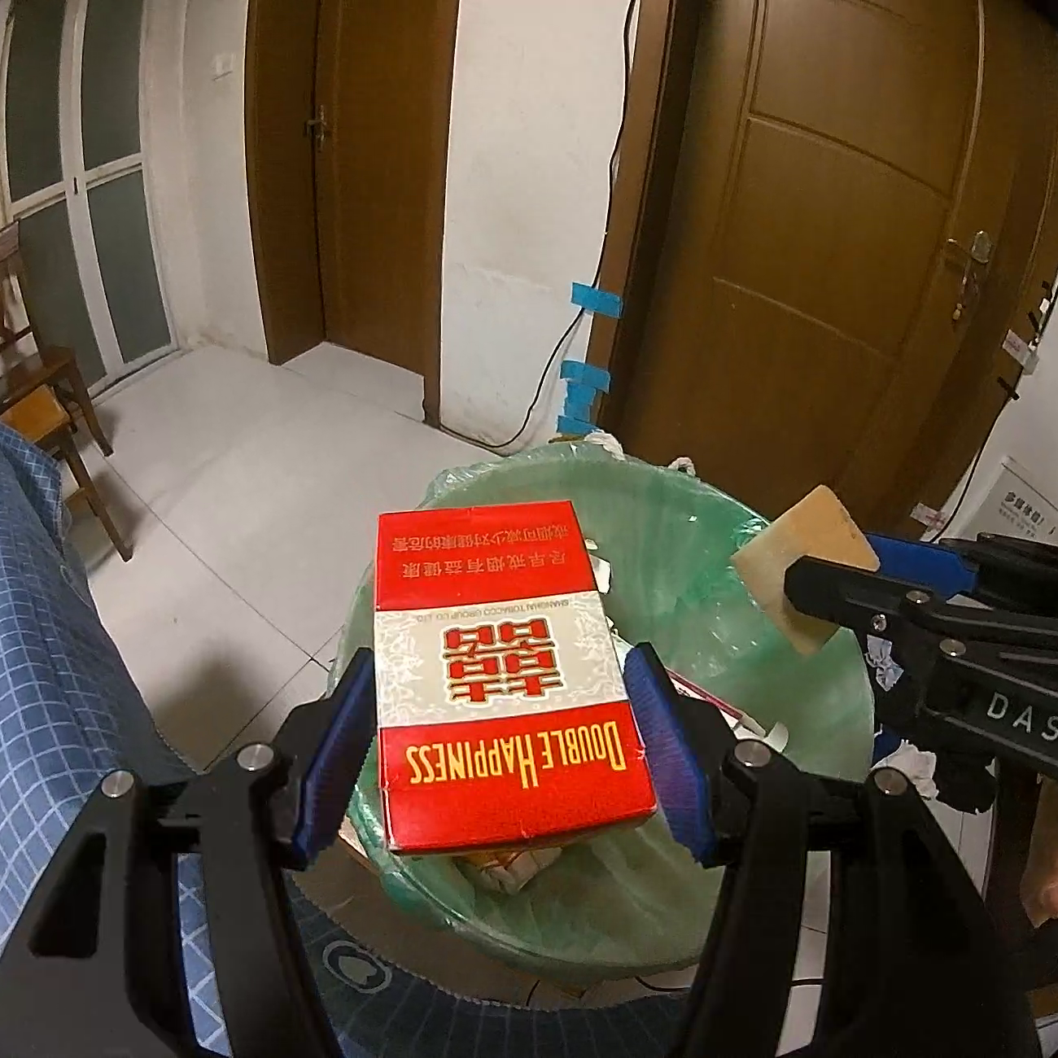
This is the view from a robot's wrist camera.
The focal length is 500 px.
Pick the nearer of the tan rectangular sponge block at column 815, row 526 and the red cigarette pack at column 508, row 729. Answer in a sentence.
Weighing the tan rectangular sponge block at column 815, row 526 against the red cigarette pack at column 508, row 729 for camera distance, the nearer is the red cigarette pack.
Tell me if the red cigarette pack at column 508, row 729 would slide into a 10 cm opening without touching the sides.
Yes
